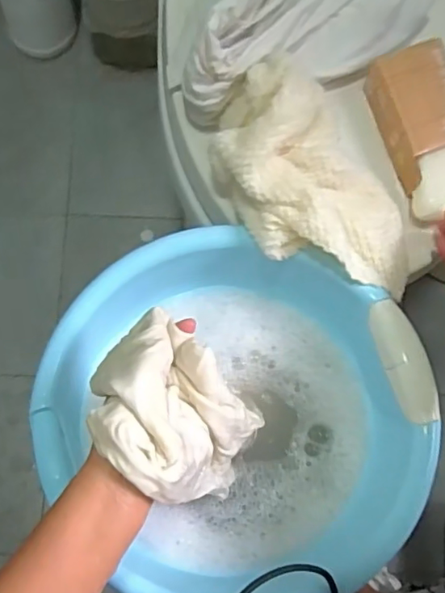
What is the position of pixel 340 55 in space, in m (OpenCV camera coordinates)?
(0.103, -0.208, 0.569)

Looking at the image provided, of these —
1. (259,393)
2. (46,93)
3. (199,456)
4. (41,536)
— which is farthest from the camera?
(46,93)

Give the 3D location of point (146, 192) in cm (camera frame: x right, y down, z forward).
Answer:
(-15.6, -19.3, 114.7)

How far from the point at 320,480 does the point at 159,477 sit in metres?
0.241

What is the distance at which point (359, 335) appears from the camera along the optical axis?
552 millimetres

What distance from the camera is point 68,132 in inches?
42.65

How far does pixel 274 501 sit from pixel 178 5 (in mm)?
503

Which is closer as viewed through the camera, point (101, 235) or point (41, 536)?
point (41, 536)

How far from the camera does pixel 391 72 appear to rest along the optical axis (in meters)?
0.556

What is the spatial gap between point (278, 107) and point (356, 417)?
0.289m

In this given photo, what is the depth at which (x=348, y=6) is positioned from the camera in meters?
0.564

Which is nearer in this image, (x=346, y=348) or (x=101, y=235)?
(x=346, y=348)

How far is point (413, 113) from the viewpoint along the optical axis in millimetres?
547

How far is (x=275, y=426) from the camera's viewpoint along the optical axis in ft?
1.754

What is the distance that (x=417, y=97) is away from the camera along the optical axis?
1.793 feet

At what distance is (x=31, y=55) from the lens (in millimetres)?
1053

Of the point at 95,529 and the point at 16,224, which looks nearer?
the point at 95,529

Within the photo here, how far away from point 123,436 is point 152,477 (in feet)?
0.107

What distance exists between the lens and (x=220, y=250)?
1.769ft

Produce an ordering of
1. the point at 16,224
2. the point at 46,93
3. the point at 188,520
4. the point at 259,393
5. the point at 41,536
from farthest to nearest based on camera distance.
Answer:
the point at 46,93, the point at 16,224, the point at 259,393, the point at 188,520, the point at 41,536

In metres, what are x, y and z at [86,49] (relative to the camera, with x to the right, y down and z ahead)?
(-0.260, -0.442, 1.122)

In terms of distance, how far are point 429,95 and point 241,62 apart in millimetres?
169

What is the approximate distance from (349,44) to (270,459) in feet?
1.274
